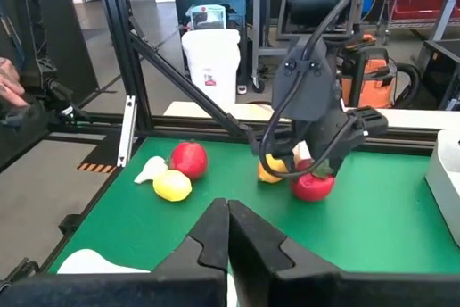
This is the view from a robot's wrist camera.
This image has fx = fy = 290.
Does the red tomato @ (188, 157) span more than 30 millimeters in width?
yes
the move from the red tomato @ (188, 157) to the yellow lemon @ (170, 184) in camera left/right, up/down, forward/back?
left 28 millimeters; down 45 millimeters; back 25 millimeters
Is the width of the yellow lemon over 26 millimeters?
yes
